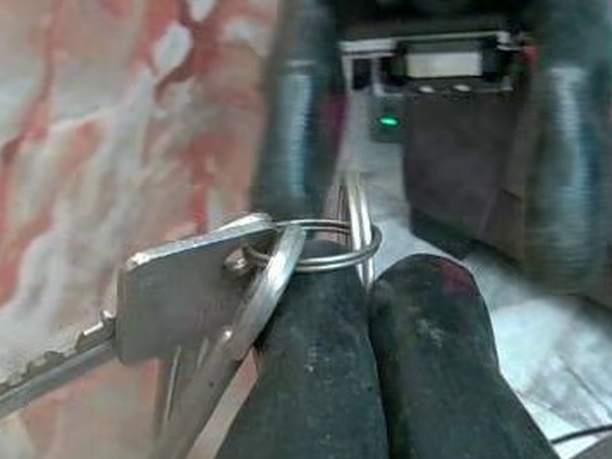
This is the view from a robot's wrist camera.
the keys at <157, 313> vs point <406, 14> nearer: the keys at <157, 313>
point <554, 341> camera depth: 1176 mm
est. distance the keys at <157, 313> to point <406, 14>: 120 mm
